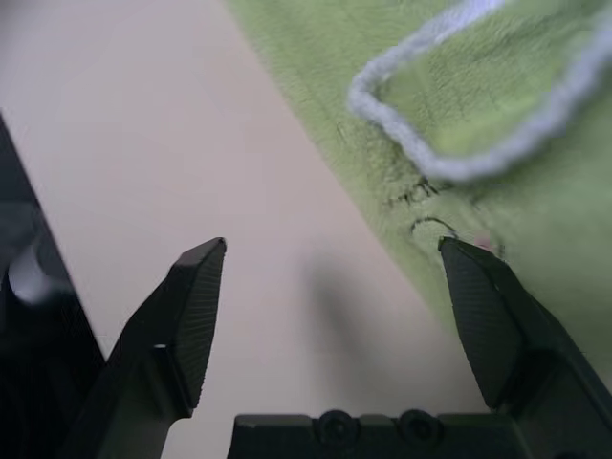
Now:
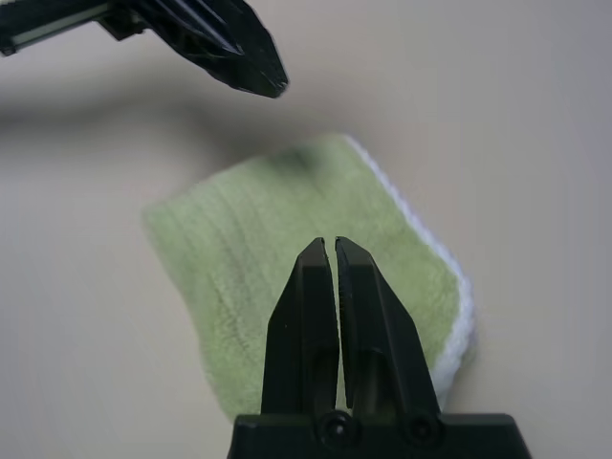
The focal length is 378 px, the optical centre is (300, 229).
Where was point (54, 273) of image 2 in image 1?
[187, 182]
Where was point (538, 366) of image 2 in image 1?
out of view
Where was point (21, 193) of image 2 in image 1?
[129, 104]
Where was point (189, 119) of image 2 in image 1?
out of view
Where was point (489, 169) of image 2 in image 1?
out of view
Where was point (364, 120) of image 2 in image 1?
out of view
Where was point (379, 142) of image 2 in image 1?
out of view
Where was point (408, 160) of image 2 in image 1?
out of view
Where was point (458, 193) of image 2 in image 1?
out of view
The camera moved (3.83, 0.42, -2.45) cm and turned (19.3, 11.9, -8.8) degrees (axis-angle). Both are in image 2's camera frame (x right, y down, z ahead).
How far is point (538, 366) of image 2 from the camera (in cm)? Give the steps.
Match in image 1: out of view, so can't triangulate
Depth by eye: about 19.1 cm
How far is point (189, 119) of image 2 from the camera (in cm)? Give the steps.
Match in image 1: out of view, so can't triangulate
Depth by eye: about 26.4 cm
